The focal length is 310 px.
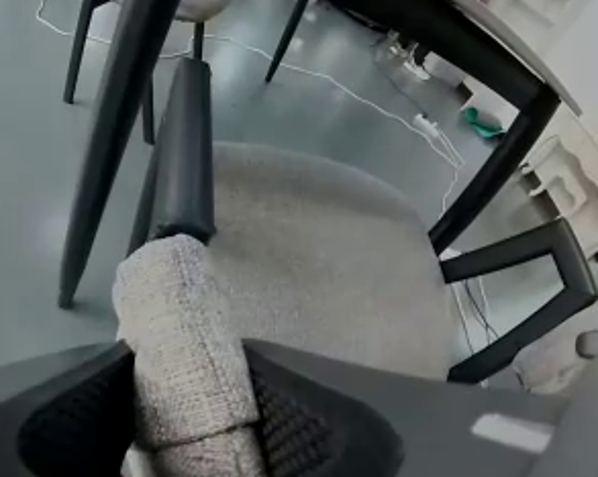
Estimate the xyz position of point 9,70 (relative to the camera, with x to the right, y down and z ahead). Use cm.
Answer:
(-100.5, -61.5, 66.0)

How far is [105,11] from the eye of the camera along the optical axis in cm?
109.6

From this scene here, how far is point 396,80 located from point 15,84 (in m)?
2.670

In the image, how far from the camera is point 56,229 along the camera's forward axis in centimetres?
57.7

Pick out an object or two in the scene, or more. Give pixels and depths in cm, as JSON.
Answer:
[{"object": "black table leg", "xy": [131, 66], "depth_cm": 20.2}]

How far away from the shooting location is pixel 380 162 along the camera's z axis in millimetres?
1524

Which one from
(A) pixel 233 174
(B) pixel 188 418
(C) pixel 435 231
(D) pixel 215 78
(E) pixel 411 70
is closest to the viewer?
(B) pixel 188 418

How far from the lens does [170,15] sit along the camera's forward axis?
18.8cm

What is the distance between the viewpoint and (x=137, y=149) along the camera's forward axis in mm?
819

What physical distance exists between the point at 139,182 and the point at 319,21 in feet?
8.577

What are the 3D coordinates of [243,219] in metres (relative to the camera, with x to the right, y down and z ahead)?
(-0.047, -0.017, 0.270)

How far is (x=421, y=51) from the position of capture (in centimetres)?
277.8

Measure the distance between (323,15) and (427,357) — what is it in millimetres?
3347

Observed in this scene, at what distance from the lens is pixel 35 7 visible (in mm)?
875

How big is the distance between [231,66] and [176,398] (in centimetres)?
155.9

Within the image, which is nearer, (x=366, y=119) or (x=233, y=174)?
(x=233, y=174)

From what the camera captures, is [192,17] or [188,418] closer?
[188,418]

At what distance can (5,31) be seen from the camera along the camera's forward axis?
713 millimetres
